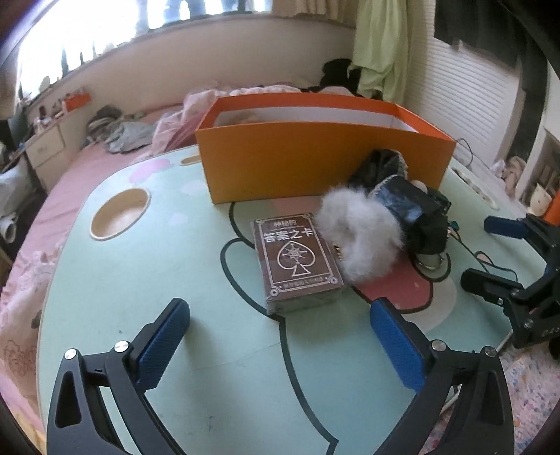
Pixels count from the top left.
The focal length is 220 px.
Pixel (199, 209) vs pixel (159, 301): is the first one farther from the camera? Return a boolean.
true
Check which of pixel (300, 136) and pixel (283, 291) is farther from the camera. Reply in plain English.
That would be pixel (300, 136).
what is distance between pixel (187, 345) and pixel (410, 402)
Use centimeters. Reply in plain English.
Roughly 12.0 cm in a straight line.
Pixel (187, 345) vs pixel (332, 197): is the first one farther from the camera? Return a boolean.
false
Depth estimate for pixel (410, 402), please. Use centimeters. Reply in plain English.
Close to 7.1 cm.
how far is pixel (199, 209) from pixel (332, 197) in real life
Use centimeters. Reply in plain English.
approx 10.8 cm
